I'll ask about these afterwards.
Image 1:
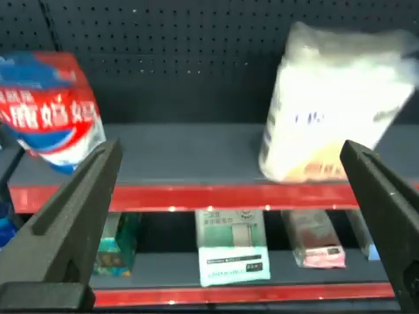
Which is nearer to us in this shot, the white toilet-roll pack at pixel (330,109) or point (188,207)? white toilet-roll pack at pixel (330,109)
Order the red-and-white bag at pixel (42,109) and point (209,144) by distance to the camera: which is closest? red-and-white bag at pixel (42,109)
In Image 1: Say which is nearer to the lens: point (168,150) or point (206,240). point (168,150)
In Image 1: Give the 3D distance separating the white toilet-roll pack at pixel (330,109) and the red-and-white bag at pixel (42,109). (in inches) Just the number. 13.6
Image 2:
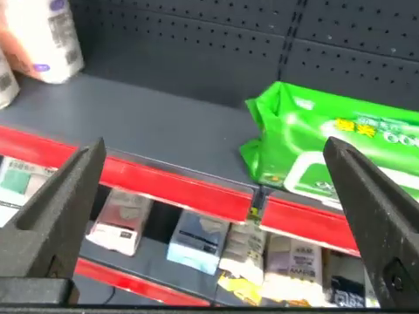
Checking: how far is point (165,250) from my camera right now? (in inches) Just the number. 27.2
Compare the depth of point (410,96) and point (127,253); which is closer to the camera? point (410,96)
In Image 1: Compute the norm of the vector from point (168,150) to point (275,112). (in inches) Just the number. 7.3
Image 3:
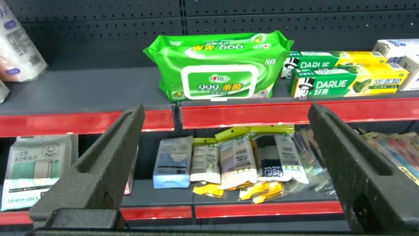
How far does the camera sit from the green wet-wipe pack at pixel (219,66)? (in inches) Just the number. 12.2
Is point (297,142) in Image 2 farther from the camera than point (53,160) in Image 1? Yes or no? no
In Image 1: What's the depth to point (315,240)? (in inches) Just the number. 30.0
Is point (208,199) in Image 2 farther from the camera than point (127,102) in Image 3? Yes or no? no
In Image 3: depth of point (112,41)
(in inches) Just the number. 22.9
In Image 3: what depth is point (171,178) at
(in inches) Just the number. 27.7
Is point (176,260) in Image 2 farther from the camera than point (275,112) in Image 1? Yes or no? yes
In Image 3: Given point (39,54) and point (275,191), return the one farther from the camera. point (275,191)
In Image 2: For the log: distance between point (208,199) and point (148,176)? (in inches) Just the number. 2.9
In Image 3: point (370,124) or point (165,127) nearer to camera point (165,127)
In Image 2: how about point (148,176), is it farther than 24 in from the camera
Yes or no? no
